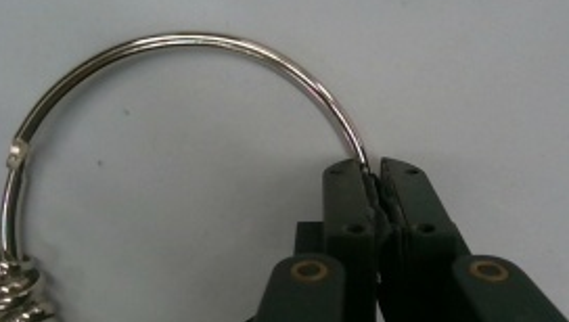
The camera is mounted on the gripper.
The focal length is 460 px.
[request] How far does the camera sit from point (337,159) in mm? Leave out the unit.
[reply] 110
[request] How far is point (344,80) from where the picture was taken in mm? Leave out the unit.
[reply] 108
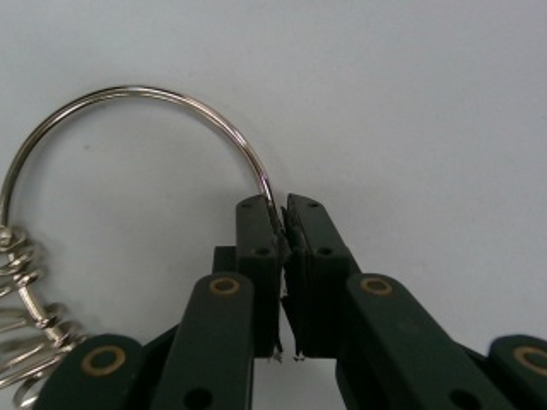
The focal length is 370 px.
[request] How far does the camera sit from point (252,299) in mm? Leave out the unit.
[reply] 67
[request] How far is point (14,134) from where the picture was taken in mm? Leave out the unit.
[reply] 109
